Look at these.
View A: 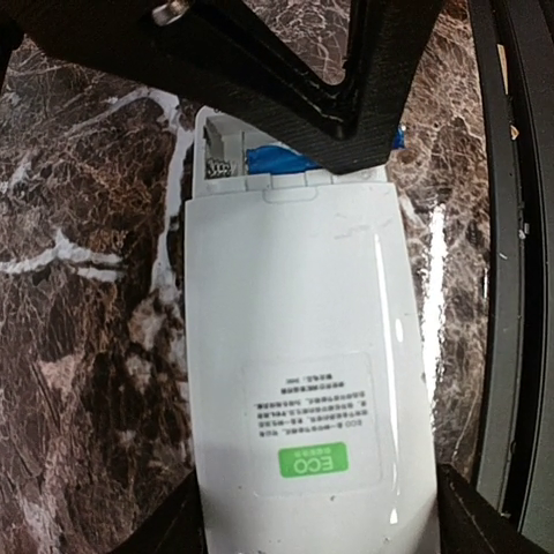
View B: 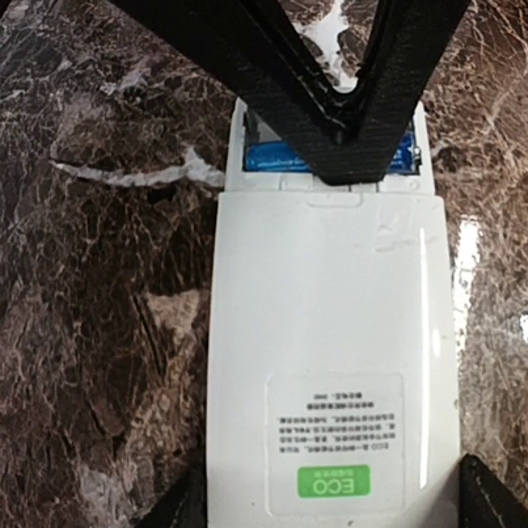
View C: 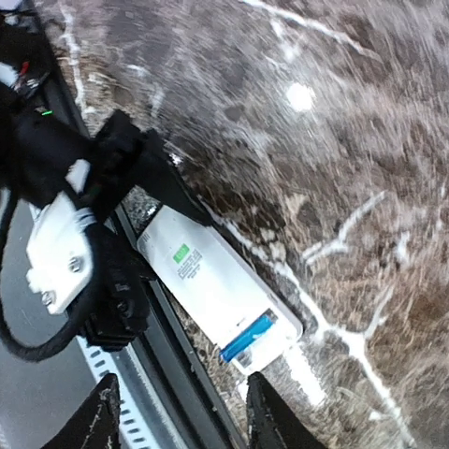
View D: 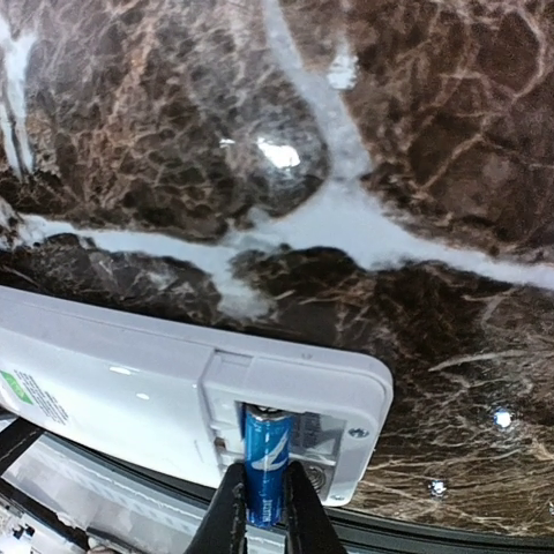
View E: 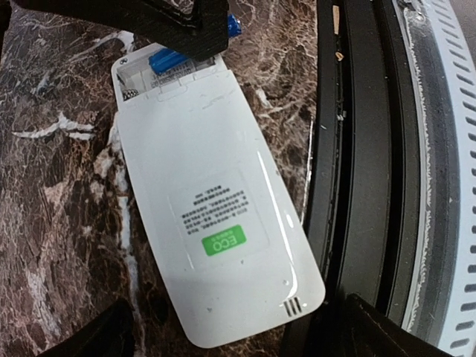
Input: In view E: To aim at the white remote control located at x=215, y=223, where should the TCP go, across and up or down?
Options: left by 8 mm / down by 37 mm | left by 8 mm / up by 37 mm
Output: left by 8 mm / up by 37 mm
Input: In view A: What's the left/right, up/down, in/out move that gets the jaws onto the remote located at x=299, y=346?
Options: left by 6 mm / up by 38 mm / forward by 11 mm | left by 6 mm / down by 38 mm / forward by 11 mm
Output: left by 6 mm / up by 38 mm / forward by 11 mm
